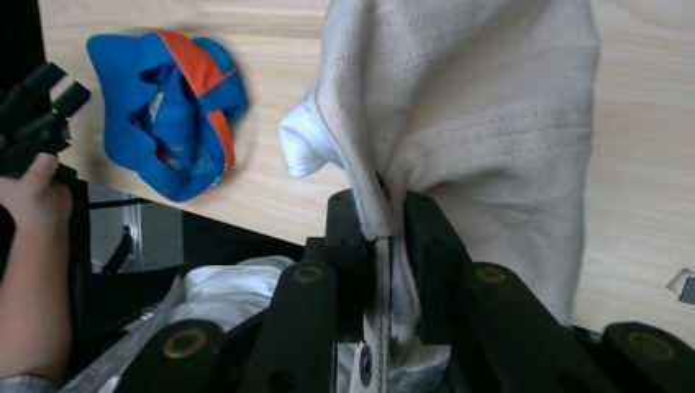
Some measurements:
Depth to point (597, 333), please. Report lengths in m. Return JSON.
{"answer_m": 0.305}
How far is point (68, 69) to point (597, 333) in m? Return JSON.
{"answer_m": 0.696}
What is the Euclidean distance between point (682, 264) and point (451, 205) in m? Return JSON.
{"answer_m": 0.249}
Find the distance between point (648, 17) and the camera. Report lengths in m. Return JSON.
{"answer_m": 0.246}
